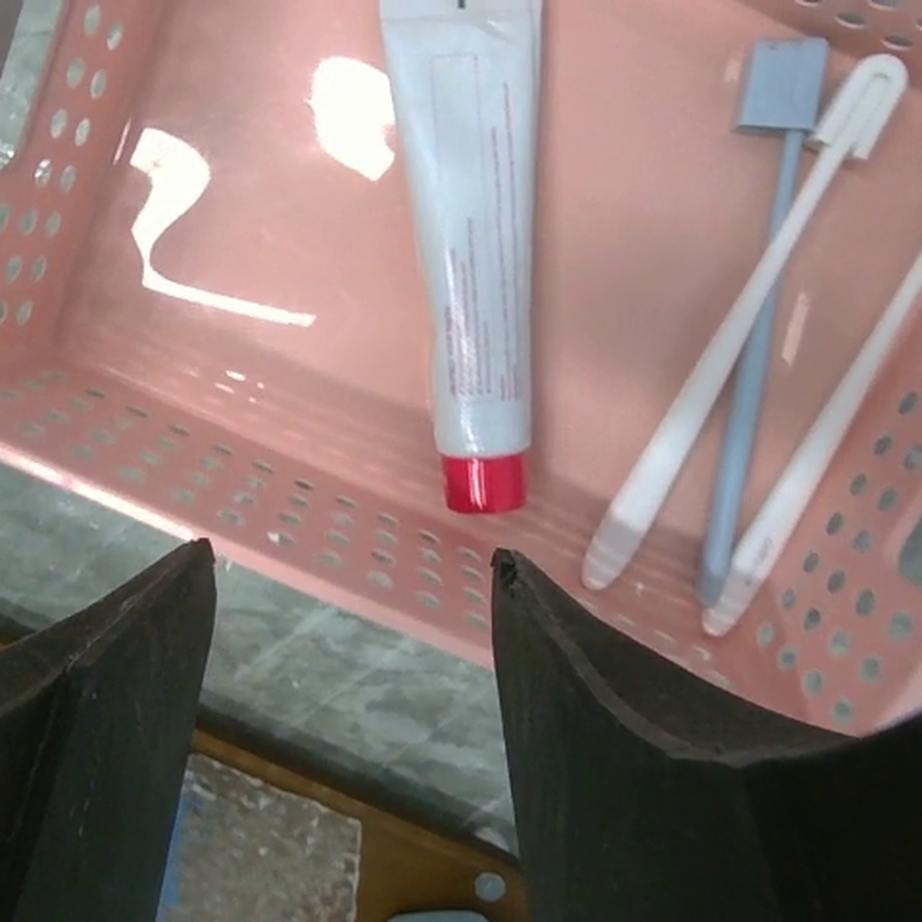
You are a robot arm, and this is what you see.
Q: If a spotlight sweeping sideways lit the white tube seen at [473, 250] first and then the grey brush seen at [780, 87], which way was it moving, left or right?
A: right
Q: If the grey brush seen at [780, 87] and the white tube seen at [473, 250] swapped places, would the grey brush seen at [780, 87] end up farther left in the picture?
A: yes
